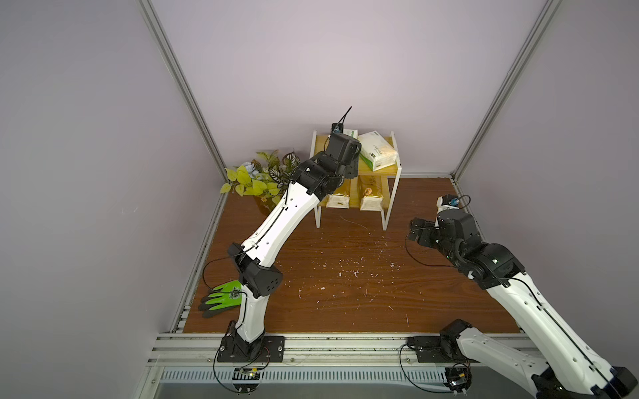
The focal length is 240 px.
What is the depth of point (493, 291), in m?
0.453
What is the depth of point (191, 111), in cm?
95.8
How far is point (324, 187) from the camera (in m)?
0.507
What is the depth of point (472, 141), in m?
1.089
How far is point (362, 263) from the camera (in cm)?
93.6
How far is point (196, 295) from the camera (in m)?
0.870
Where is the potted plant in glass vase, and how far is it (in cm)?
(261, 177), 93.7 cm
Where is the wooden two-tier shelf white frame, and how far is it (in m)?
(374, 190), 0.846 m
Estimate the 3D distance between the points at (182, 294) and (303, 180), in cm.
76.0
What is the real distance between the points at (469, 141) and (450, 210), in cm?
74.9
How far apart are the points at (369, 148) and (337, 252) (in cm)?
43.2
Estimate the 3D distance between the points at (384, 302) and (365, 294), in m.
0.071
